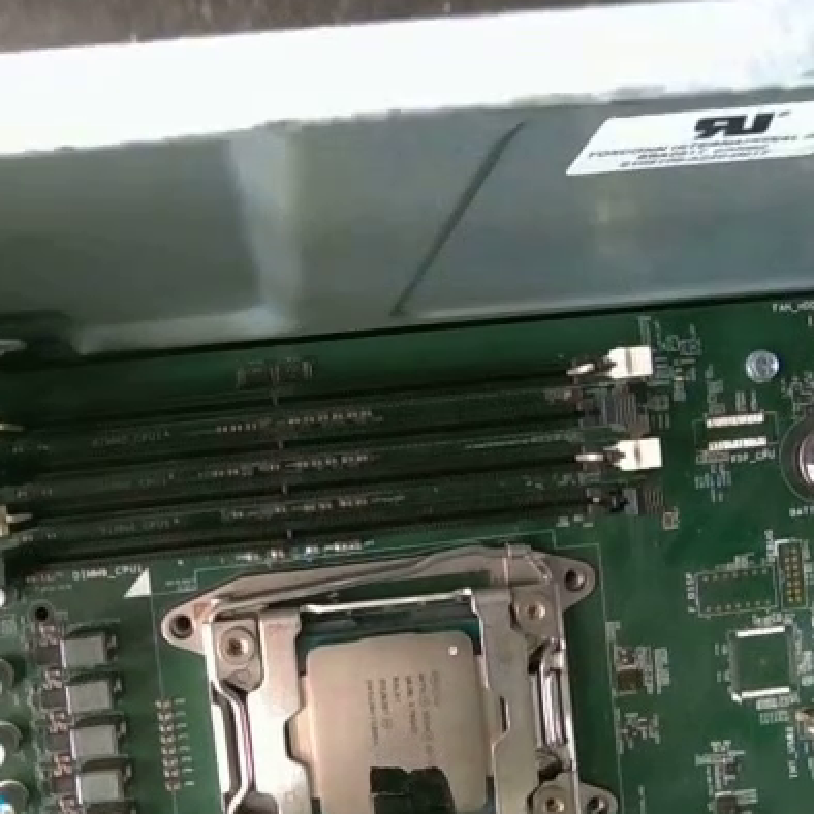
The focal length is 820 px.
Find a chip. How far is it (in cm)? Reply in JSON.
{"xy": [389, 699], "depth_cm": 18.6}
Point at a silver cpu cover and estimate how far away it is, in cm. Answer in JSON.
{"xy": [306, 715], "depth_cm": 18.6}
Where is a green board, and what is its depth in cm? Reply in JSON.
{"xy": [753, 602], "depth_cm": 20.0}
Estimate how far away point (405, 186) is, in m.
0.096
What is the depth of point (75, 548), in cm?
18.8
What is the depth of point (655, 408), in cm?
19.8
